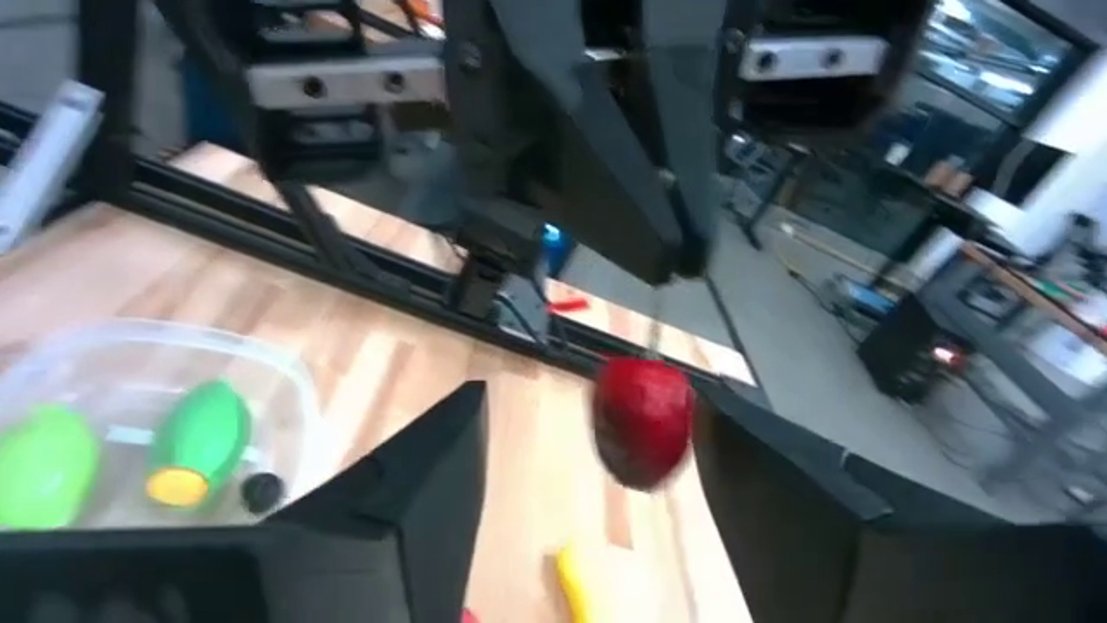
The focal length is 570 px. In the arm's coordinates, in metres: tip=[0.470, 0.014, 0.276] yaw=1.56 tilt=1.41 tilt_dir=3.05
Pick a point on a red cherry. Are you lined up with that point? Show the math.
Red cherry: pixel (644, 397)
Where the gripper would land if it went straight down: (606, 406)
Error right in the picture ≈ 0.002 m
Error up in the picture ≈ -0.007 m
Picture right, in the arm's axes = (cos(yaw), sin(yaw)) = (cos(1.56), sin(1.56)) = (0.011, 1.000)
Picture up, in the arm's axes = (-sin(yaw), cos(yaw)) = (-1.000, 0.011)
Move = error right * picture right + error up * picture up = 0.002 * (0.011, 1.000) + (-0.007) * (-1.000, 0.011) = (0.007, 0.002) m
New position = tip + move = (0.470, 0.014) + (0.007, 0.002) = (0.477, 0.016) m
Length of the move = sqrt(0.007^2 + 0.002^2) = 0.007 m
Lined up (within 0.02 m)? 0.007 < 0.02, so yes
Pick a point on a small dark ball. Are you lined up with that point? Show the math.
Small dark ball: pixel (263, 487)
Where the gripper would land if it went straight down: (606, 406)
Error right in the picture ≈ -0.092 m
Error up in the picture ≈ 0.155 m, ignoring height (the point only appears below the landing spot because of the viewpoint)
Picture right, in the arm's axes = (cos(yaw), sin(yaw)) = (cos(1.56), sin(1.56)) = (0.011, 1.000)
Picture up, in the arm's axes = (-sin(yaw), cos(yaw)) = (-1.000, 0.011)
Move = error right * picture right + error up * picture up = -0.092 * (0.011, 1.000) + 0.155 * (-1.000, 0.011) = (-0.156, -0.090) m
New position = tip + move = (0.470, 0.014) + (-0.156, -0.090) = (0.314, -0.076) m
Length of the move = sqrt((-0.156)^2 + (-0.090)^2) = 0.180 m
Lined up (within 0.02 m)? 0.180 >= 0.02, so no
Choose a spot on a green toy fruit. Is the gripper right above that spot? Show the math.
Green toy fruit: pixel (201, 438)
Where the gripper would land if it went straight down: (606, 406)
Error right in the picture ≈ -0.131 m
Error up in the picture ≈ 0.156 m, ignoring height (the point only appears below the landing spot because of the viewpoint)
Picture right, in the arm's axes = (cos(yaw), sin(yaw)) = (cos(1.56), sin(1.56)) = (0.011, 1.000)
Picture up, in the arm's axes = (-sin(yaw), cos(yaw)) = (-1.000, 0.011)
Move = error right * picture right + error up * picture up = -0.131 * (0.011, 1.000) + 0.156 * (-1.000, 0.011) = (-0.157, -0.129) m
New position = tip + move = (0.470, 0.014) + (-0.157, -0.129) = (0.313, -0.115) m
Length of the move = sqrt((-0.157)^2 + (-0.129)^2) = 0.203 m
Lined up (within 0.02 m)? 0.203 >= 0.02, so no
